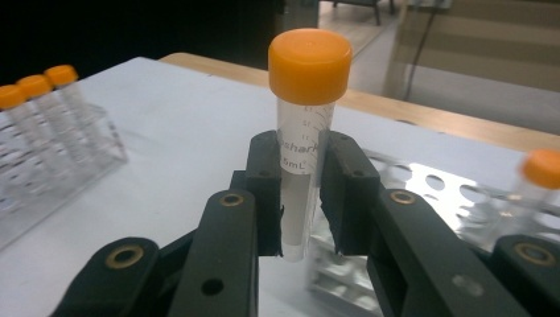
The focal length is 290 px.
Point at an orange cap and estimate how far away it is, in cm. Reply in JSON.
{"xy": [309, 52], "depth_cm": 6.7}
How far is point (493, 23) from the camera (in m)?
1.16
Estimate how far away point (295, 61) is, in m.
0.07
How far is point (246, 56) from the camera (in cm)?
152.8
